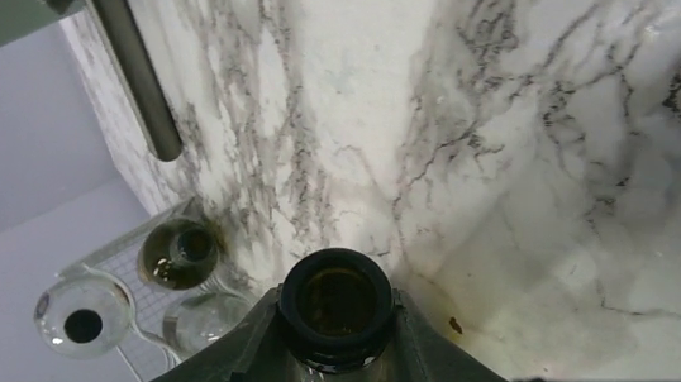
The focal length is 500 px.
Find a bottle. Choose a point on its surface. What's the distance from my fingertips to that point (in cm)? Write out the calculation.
Where the fingertips would meet: at (345, 300), depth ≈ 14.9 cm
Bottle: at (179, 256), depth ≈ 44.5 cm
Forward = object depth - fingertip depth = 44.5 - 14.9 = 29.6 cm
Right of the fingertips ≈ -16.1 cm
Down from the fingertips ≈ -0.1 cm
Straight-line distance = √(forward² + right² + down²) = √(29.6² + (-16.1)² + (-0.1)²) = 33.7 cm
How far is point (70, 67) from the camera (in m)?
0.693
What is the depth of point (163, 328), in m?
0.598
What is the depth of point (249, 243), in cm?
44.9
